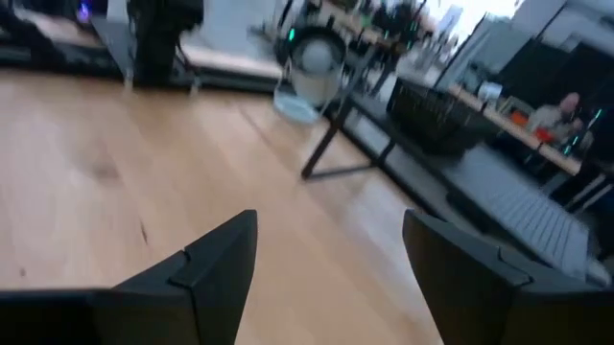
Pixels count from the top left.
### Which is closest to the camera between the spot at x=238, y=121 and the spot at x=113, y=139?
spot at x=113, y=139

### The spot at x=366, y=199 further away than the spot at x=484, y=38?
No.

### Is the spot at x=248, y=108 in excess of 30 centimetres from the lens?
Yes.

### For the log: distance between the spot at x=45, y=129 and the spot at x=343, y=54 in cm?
46.0

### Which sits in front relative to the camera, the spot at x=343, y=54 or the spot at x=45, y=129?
spot at x=45, y=129

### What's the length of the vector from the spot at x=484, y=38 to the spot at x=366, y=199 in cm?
379.7

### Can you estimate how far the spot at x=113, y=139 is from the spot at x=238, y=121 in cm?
21.2

